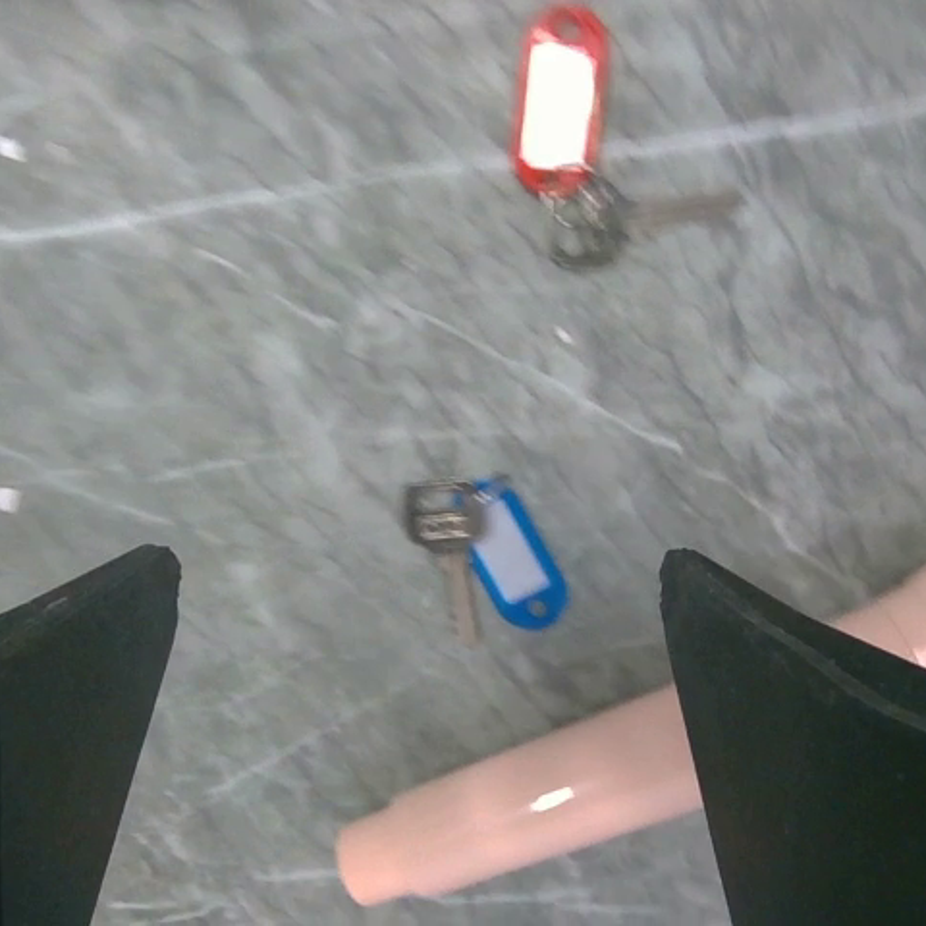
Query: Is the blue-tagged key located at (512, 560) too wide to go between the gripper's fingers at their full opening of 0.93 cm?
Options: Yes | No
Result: Yes
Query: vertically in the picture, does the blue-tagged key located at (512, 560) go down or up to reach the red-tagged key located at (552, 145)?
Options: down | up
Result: up
